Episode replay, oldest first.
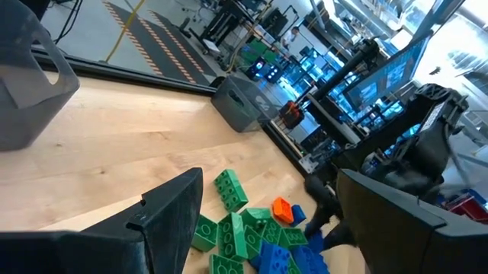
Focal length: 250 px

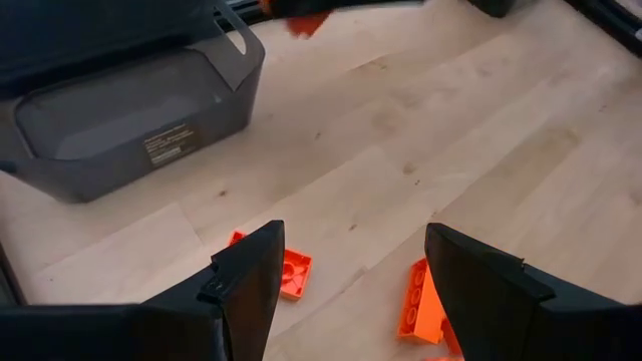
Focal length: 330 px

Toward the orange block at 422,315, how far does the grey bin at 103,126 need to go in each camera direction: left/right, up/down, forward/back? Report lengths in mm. Right: 274 millimetres, then down: 150 millimetres, then back: 51 millimetres
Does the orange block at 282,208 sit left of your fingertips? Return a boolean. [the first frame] False
